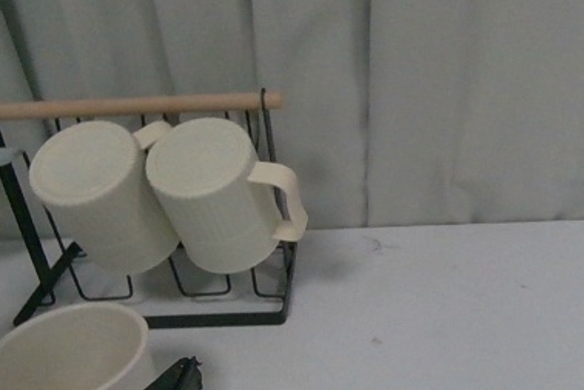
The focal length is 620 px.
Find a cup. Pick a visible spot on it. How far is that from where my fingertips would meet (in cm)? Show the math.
Where the fingertips would meet: pixel (423, 362), depth ≈ 10.0 cm
Cup: pixel (208, 178), depth ≈ 41.1 cm
Forward = object depth - fingertip depth = 41.1 - 10.0 = 31.1 cm
Right of the fingertips ≈ -11.9 cm
Down from the fingertips ≈ -5.4 cm
Distance = √(forward² + right² + down²) = √(31.1² + (-11.9)² + (-5.4)²) = 33.7 cm
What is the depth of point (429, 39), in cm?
50.0
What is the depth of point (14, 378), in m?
0.37
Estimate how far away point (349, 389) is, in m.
0.45
